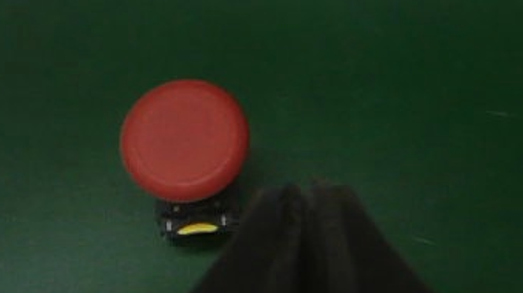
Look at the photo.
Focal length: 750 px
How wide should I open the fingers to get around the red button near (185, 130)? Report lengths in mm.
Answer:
Approximately 40mm
